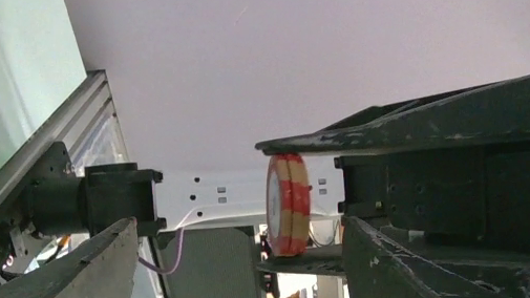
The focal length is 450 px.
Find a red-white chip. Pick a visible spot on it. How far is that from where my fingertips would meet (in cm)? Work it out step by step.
Where the fingertips would meet: at (238, 227), depth ≈ 14.9 cm
Red-white chip: at (288, 192), depth ≈ 16.1 cm
Ahead = object depth − fingertip depth = 16.1 − 14.9 = 1.2 cm
Right of the fingertips ≈ 1.7 cm
Down from the fingertips ≈ -1.1 cm
Straight-line distance = √(ahead² + right² + down²) = √(1.2² + 1.7² + (-1.1)²) = 2.4 cm
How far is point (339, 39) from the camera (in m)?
0.698
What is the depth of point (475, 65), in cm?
71.5
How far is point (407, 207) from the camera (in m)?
0.206
